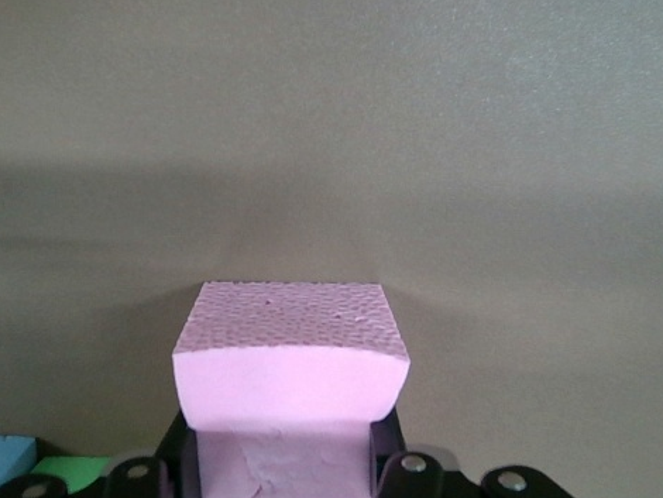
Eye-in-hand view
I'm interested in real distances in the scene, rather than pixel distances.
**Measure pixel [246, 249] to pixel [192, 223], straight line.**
1.9 centimeters.

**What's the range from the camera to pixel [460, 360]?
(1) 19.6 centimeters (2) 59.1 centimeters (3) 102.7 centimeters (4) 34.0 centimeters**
1

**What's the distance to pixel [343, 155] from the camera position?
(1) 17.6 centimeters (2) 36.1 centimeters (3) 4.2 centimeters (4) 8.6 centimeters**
1

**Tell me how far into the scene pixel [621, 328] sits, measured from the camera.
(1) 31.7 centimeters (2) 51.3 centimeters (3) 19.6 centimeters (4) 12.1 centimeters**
3

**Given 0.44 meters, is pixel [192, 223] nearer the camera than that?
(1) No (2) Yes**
2

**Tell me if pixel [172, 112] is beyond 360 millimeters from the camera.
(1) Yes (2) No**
2

